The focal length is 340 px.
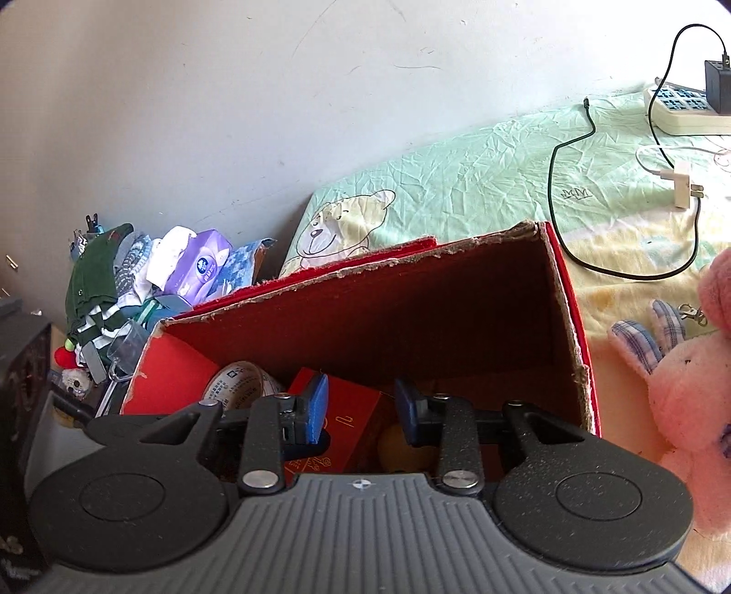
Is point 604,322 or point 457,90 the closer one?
point 604,322

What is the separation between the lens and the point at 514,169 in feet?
1.211

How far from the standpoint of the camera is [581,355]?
89 mm

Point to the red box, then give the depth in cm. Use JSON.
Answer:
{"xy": [567, 320], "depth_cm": 9.8}

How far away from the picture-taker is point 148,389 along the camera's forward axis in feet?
0.762

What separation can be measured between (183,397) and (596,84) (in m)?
0.680

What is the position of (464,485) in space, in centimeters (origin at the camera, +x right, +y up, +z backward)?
(1.9, -3.5, -5.4)

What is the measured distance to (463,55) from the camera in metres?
0.384

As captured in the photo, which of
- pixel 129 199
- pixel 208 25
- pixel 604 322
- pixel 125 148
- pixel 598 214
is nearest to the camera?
pixel 604 322

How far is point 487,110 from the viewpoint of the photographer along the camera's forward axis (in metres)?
0.445

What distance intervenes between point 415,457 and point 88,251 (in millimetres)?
726

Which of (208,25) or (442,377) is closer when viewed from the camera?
(442,377)

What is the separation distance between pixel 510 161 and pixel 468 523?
1.420ft

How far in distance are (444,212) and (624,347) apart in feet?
0.839

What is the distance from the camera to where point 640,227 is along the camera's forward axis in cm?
23.1

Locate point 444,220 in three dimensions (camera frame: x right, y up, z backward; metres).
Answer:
(0.091, 0.086, -0.371)

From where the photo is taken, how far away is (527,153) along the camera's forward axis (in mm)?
376

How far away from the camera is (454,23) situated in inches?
13.66
